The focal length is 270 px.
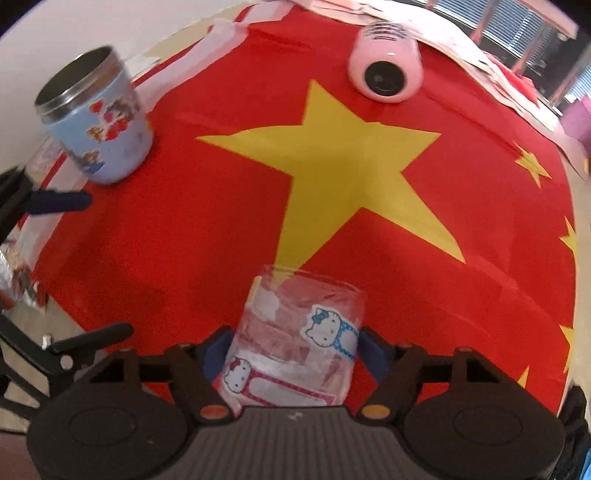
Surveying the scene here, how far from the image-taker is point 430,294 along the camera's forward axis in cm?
19.7

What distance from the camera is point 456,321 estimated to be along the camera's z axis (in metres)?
0.19

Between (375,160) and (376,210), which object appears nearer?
(376,210)

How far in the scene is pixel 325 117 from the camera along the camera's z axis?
253mm

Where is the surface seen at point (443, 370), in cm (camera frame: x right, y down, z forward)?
(5.1, 3.7, 8.2)

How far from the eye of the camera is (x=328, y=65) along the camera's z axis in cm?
29.3

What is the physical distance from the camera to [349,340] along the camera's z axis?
11.4cm

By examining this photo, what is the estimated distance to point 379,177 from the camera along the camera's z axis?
231 millimetres

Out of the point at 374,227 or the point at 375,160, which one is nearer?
the point at 374,227

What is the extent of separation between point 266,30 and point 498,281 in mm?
447

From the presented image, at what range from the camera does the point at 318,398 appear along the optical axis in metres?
0.10

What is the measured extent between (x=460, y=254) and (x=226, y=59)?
37.3cm

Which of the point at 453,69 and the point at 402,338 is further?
the point at 453,69

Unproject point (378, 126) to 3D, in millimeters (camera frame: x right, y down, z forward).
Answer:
(86, -148, 255)

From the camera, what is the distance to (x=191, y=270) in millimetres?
190

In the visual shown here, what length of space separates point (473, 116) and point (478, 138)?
0.05 metres

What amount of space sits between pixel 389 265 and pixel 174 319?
163 millimetres

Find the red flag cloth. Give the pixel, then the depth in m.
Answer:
(221, 236), 0.200 m
